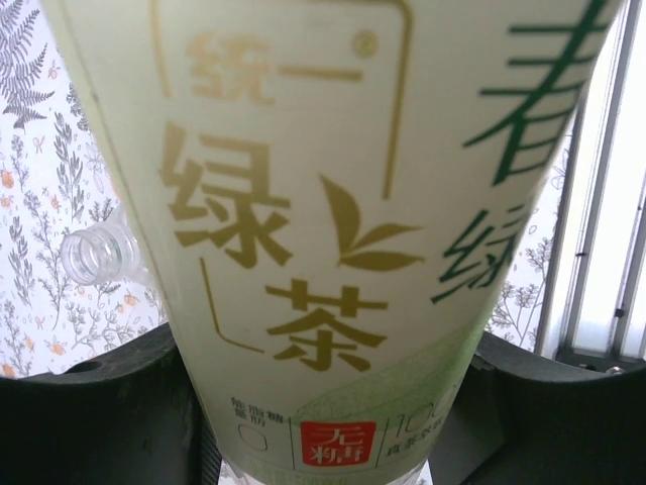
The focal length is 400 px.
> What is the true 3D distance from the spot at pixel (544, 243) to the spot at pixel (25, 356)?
Around 0.582 m.
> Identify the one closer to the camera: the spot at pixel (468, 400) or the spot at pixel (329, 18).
The spot at pixel (329, 18).
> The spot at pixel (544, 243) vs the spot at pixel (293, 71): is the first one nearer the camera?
No.
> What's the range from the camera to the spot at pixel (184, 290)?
Around 0.063 m.
